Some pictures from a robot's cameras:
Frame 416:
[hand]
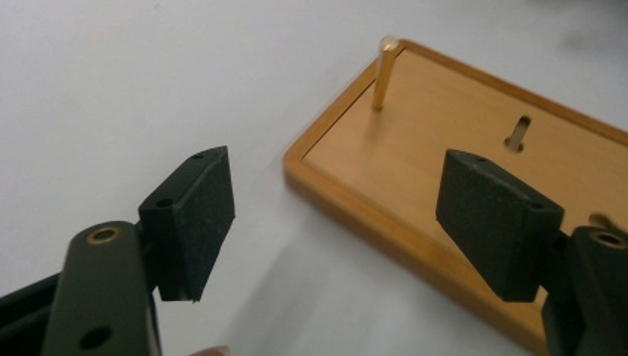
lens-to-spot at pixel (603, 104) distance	7.8 inches
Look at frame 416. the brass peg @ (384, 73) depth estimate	6.1 inches
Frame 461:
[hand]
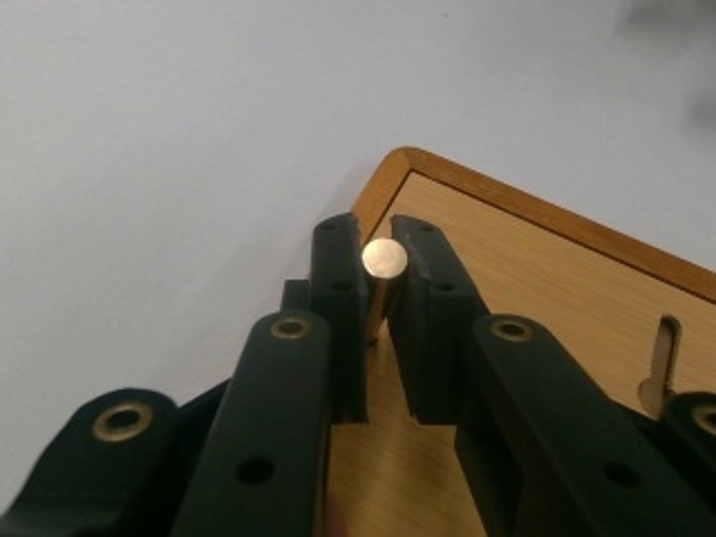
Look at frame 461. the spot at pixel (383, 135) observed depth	6.9 inches
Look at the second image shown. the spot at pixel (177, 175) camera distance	6.3 inches
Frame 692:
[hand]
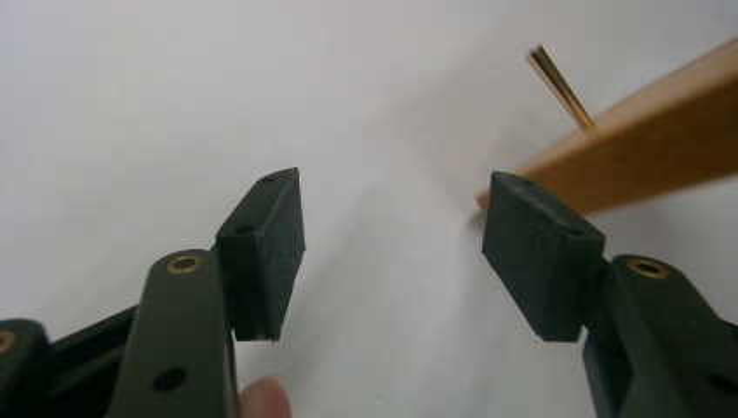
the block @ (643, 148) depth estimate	4.4 inches
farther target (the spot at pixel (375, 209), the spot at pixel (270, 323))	the spot at pixel (375, 209)
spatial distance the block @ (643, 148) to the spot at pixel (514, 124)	3.7 inches
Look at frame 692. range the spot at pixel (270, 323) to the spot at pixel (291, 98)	5.1 inches
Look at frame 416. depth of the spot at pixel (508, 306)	4.4 inches
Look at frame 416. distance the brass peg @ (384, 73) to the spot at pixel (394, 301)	4.1 inches
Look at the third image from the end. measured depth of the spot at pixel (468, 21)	9.5 inches
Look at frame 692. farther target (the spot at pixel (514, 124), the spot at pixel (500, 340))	the spot at pixel (514, 124)
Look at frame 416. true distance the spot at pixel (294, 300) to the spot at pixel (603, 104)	8.7 inches
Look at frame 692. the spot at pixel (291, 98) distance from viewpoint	7.2 inches
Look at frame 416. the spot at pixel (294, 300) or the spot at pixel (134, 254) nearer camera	the spot at pixel (134, 254)
